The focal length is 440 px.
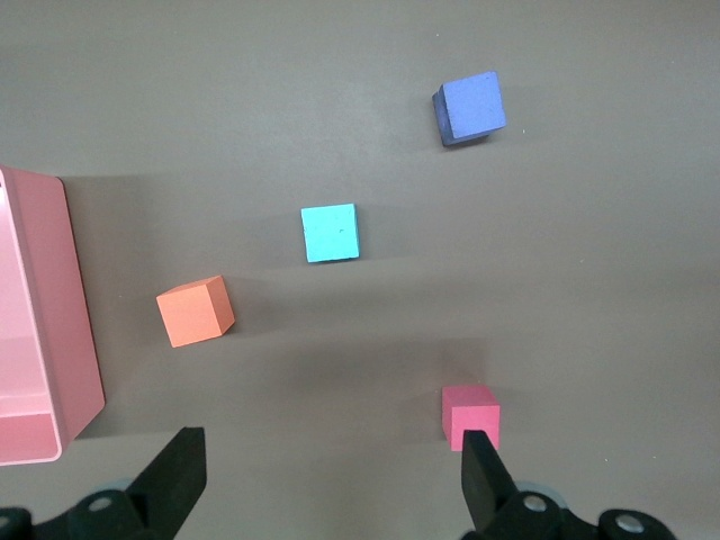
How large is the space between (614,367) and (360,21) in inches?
21.37

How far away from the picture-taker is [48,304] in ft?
1.545

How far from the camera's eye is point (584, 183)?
1.761 feet

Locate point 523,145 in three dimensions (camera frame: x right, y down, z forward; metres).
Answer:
(0.195, -0.157, 0.527)

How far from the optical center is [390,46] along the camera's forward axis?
0.505 m

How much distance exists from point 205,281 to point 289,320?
0.114 m

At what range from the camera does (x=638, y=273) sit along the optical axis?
21.96 inches

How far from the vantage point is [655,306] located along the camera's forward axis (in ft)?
1.856

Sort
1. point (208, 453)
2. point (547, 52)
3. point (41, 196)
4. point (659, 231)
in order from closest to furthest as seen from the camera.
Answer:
1. point (41, 196)
2. point (547, 52)
3. point (659, 231)
4. point (208, 453)

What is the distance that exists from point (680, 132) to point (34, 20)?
770mm

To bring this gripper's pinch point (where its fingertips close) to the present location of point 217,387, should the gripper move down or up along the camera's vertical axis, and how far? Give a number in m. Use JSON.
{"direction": "down", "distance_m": 0.086}

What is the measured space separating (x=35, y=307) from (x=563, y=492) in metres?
0.697

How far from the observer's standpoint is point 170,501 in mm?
123

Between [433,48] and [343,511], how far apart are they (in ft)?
2.015

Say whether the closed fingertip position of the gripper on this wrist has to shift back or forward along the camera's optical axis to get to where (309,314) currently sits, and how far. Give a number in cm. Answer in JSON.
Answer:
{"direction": "forward", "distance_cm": 39.4}

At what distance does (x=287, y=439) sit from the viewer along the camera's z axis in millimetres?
587

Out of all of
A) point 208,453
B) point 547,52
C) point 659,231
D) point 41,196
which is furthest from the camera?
point 208,453

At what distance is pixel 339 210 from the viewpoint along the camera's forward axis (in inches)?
18.68

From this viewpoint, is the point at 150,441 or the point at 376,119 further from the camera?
the point at 150,441

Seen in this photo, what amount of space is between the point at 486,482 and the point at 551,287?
0.487 metres

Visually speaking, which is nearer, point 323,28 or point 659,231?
point 323,28

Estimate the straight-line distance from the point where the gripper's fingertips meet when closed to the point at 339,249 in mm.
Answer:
332

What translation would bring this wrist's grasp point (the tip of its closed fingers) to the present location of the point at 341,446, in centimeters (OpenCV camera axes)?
(-2.0, 17.0, 42.6)

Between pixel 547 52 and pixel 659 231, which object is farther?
pixel 659 231

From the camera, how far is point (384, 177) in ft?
1.741

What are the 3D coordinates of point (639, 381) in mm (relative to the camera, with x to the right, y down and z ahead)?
(373, 144, 583)

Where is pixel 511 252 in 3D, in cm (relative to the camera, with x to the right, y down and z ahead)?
(18.7, -2.8, 55.0)
